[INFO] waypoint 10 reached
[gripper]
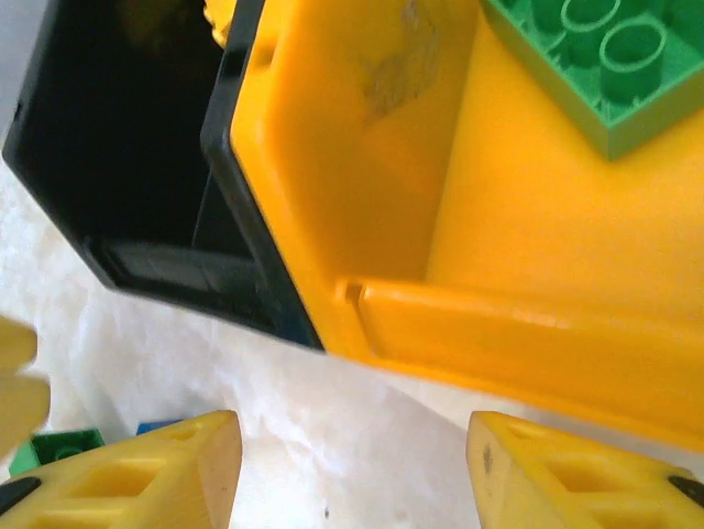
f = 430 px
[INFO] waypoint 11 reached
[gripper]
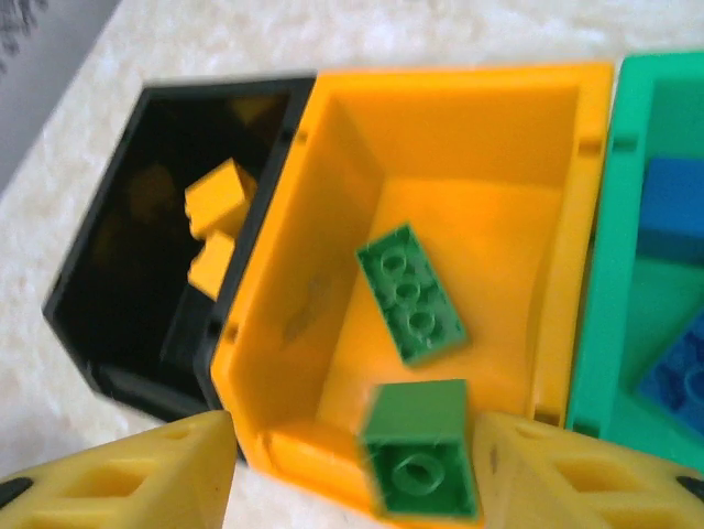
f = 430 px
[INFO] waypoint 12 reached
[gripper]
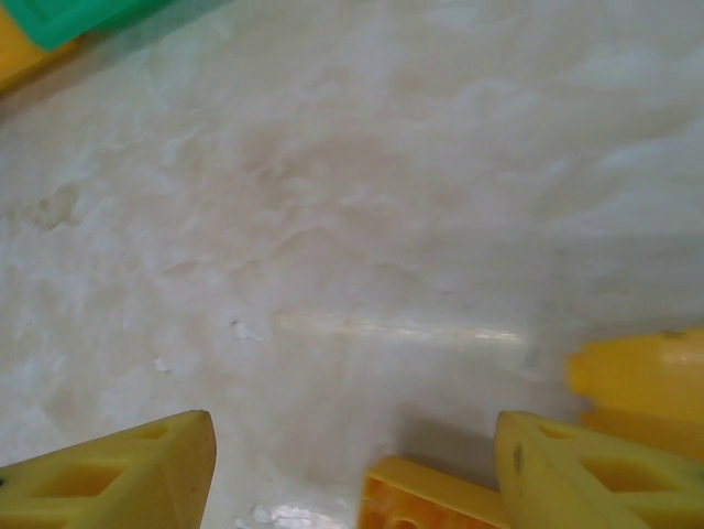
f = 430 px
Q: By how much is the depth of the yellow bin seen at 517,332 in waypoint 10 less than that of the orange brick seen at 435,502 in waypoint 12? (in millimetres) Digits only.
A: 33
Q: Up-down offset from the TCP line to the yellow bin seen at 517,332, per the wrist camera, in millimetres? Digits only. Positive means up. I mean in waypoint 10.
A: 25
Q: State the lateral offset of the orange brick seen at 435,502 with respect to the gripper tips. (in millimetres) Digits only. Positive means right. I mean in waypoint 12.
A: 22
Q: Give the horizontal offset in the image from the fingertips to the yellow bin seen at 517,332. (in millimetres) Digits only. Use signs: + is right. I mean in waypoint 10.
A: 32
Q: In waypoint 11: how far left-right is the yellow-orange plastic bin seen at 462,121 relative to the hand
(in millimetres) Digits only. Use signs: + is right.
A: 47
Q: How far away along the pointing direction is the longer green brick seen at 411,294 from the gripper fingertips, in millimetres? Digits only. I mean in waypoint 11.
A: 113
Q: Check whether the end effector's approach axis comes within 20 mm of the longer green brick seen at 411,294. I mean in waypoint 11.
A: No.
